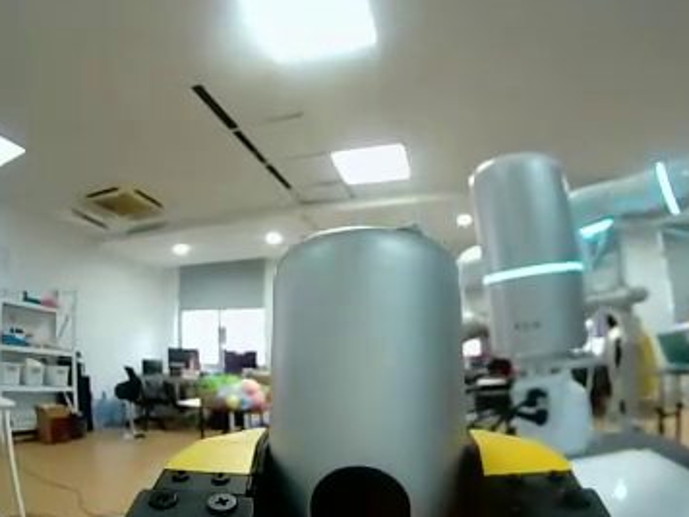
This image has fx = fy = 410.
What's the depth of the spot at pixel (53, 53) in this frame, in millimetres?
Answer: The depth is 1770 mm.
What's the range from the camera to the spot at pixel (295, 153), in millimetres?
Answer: It's about 3338 mm away.
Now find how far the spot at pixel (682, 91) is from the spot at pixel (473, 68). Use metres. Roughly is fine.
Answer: About 1.76 m apart.
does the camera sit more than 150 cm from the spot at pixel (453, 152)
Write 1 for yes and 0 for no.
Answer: 1
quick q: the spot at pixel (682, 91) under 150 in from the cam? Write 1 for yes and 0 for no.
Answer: 1
